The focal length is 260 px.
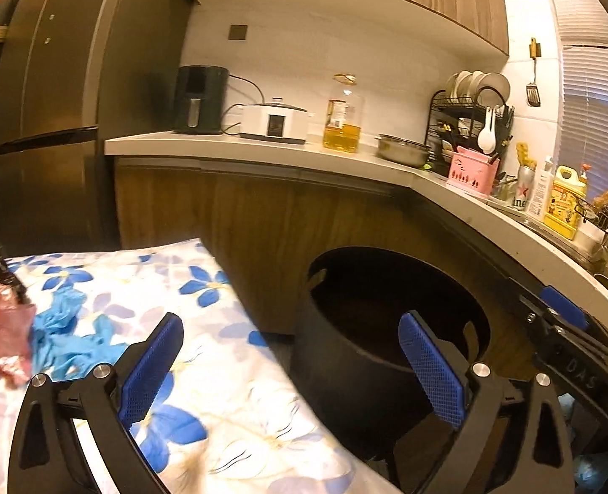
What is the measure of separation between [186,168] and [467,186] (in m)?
0.86

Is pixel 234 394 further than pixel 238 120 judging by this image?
No

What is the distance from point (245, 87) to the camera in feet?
3.45

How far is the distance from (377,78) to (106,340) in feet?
4.66

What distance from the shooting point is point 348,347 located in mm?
186

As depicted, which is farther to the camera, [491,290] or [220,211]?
[220,211]

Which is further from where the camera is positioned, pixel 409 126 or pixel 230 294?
pixel 409 126

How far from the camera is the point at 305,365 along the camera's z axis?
0.803 ft

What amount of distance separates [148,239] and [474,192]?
1071 millimetres

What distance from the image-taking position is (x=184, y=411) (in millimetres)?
170

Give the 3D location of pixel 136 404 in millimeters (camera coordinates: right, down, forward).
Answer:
(-52, 51, 59)

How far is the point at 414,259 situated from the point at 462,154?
0.57 m

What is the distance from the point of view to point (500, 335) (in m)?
0.35

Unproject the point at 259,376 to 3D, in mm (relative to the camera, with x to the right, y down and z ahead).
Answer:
(-43, 129, 234)

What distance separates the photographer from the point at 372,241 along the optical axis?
0.84m

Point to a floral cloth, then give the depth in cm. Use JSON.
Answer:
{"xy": [217, 373], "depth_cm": 22.1}

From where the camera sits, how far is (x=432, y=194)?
61.1 centimetres

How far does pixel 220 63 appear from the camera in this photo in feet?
3.24
